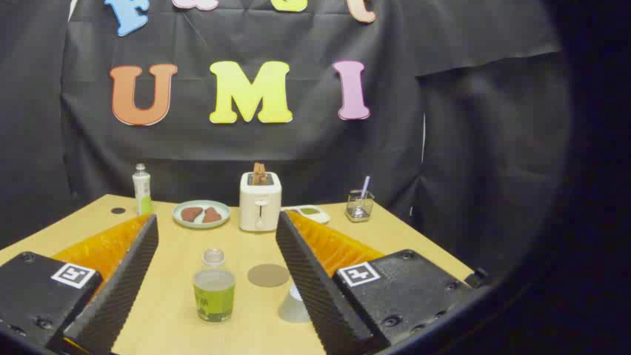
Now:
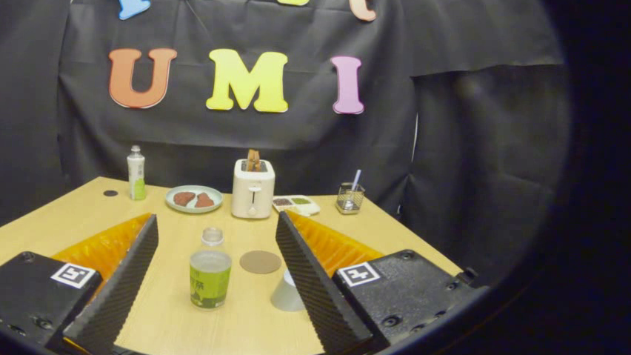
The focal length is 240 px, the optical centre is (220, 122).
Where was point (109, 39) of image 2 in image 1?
[109, 57]
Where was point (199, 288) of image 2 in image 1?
[204, 305]
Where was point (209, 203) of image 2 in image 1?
[217, 217]
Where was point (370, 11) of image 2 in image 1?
[369, 12]
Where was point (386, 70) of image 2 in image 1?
[390, 72]
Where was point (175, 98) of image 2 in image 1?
[178, 113]
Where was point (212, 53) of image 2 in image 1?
[212, 66]
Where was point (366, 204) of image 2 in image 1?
[377, 211]
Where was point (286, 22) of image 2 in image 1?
[286, 29]
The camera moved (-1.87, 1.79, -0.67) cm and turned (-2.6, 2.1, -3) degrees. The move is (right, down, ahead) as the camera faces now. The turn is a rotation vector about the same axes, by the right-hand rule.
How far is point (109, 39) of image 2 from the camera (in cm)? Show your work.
Match in image 1: (109, 57)
Lens distortion: too large to triangulate
Estimated depth ~ 99.5 cm
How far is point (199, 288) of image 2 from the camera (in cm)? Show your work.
Match in image 1: (204, 305)
Lens distortion: too large to triangulate
Estimated depth ~ 26.1 cm
